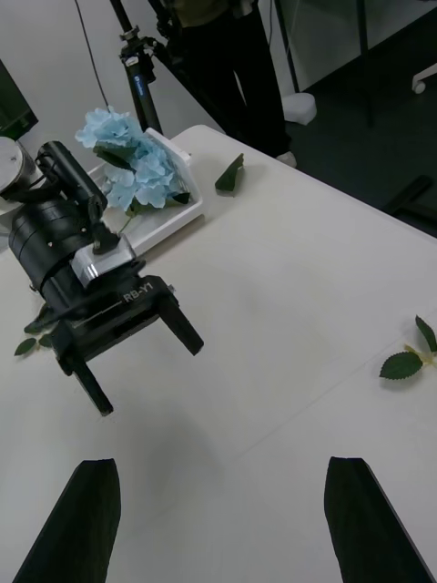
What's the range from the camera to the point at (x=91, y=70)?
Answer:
1.97 m.
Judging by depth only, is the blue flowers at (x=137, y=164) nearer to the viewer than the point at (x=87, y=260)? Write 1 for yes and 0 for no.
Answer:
0
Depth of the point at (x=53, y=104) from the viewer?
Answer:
1.99 m.
